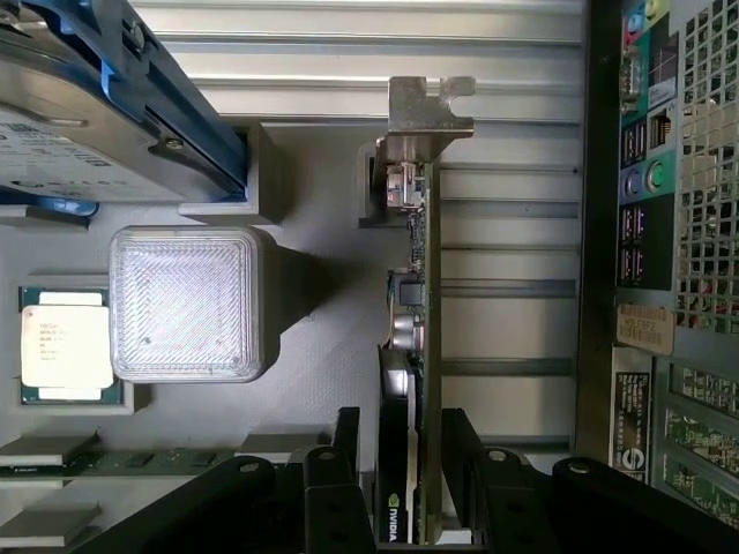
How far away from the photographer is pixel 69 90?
0.304 feet

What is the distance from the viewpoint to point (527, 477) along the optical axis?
100 millimetres

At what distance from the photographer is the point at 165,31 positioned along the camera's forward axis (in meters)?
0.223

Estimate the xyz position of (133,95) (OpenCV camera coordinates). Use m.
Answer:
(-0.050, -0.040, 0.096)

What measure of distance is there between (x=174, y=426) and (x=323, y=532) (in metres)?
0.170

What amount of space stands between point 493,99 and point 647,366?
0.146 m

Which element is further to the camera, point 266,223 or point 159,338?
point 266,223

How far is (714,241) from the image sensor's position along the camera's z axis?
0.148 m

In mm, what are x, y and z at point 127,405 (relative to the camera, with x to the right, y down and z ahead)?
(-111, 57, 207)

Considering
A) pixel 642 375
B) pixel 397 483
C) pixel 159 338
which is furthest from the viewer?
pixel 642 375

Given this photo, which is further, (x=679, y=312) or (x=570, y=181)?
(x=570, y=181)

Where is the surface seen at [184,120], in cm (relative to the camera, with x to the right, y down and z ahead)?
(-5.0, -4.4, 12.3)

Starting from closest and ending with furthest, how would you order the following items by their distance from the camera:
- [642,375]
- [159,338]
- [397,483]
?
[159,338] → [397,483] → [642,375]

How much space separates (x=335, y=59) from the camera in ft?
0.734

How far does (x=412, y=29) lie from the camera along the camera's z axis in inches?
8.81

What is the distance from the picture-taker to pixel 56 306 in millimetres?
203

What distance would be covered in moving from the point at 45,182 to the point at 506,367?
21.4cm

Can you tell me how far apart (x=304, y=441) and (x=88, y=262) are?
0.440ft

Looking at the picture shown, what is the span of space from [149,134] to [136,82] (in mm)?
26

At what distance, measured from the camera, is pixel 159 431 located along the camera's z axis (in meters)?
0.220

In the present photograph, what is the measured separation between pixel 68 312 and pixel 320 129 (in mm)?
142

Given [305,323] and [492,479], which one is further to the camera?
[305,323]

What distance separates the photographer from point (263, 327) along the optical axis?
83mm
